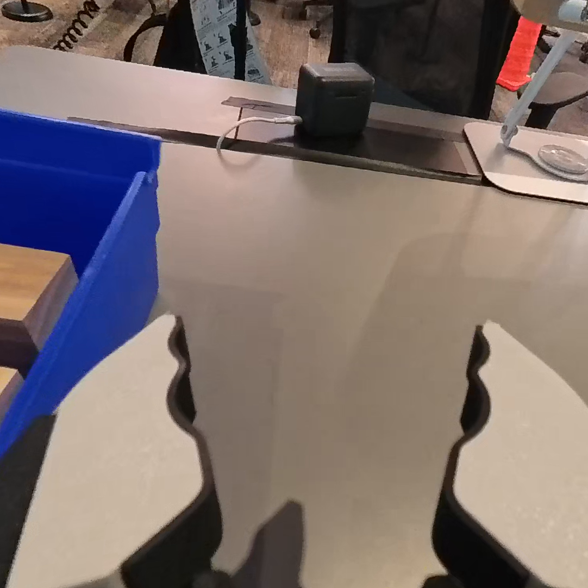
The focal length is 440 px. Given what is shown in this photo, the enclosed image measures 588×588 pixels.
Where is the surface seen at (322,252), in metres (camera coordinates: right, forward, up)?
(0.026, 0.367, 0.029)

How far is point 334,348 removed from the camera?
0.293 m

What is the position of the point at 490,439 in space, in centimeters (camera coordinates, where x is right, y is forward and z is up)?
(3.8, 7.7, -2.8)

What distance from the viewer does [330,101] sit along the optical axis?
0.487 metres

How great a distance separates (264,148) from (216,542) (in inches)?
17.71

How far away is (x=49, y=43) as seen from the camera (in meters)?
2.581

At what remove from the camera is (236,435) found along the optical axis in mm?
240

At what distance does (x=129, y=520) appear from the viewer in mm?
65

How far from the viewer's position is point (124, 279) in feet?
0.725

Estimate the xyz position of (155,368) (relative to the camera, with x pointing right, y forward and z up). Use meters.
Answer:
(-0.031, 0.101, -0.018)

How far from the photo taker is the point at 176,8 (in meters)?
1.863

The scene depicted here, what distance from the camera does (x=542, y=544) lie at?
5.8cm

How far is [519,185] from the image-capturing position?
482 mm
